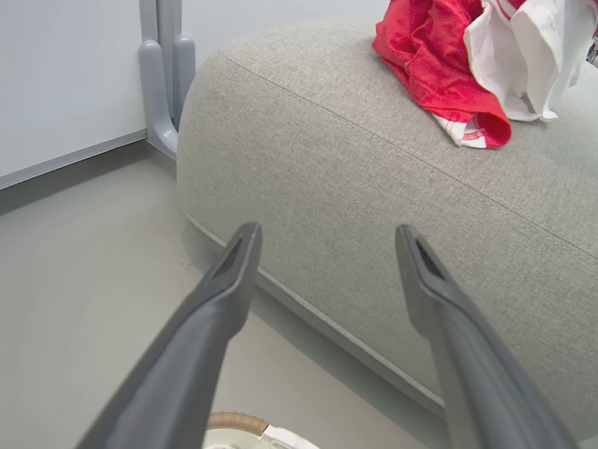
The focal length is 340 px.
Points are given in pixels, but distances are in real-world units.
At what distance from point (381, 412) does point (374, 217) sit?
0.275 metres

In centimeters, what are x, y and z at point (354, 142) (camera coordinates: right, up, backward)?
(4.8, 6.9, -28.3)

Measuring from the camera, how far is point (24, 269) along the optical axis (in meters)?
0.453

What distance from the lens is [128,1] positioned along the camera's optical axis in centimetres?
47.4

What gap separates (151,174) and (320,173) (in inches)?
17.79

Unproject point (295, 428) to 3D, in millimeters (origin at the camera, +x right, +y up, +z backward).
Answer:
(-3, -229, -384)

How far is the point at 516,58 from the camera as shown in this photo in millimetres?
261

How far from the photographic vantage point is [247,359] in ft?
1.423

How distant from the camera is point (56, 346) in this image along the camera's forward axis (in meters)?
0.397

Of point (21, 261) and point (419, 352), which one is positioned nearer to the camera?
point (419, 352)

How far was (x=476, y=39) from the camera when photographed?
0.841 ft

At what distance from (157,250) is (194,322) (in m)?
0.483

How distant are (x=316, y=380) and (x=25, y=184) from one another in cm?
54.1

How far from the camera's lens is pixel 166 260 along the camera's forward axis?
51.4 cm

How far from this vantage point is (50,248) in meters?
0.483

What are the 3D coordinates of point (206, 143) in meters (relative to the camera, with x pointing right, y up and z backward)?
(-0.095, 0.084, -0.357)

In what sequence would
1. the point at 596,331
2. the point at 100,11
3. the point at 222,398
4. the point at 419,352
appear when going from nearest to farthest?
the point at 596,331, the point at 419,352, the point at 222,398, the point at 100,11

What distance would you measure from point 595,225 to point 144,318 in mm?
481

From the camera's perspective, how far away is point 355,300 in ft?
1.085

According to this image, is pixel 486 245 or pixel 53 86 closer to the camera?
pixel 486 245

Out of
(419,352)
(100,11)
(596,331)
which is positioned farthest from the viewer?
(100,11)

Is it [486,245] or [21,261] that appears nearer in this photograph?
[486,245]

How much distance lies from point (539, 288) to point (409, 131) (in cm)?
15.6
